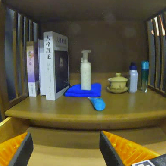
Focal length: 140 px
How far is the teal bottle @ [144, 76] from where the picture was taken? 568 millimetres.
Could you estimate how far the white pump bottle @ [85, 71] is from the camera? 557 millimetres.
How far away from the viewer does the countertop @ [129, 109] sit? 390 millimetres.
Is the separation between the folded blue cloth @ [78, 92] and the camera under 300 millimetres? No.
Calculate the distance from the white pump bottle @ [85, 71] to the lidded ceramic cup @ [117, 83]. 139 millimetres.
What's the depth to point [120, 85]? 542 millimetres.
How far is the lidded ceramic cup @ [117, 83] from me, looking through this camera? 539 millimetres.
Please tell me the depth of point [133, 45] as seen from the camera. 633 millimetres.
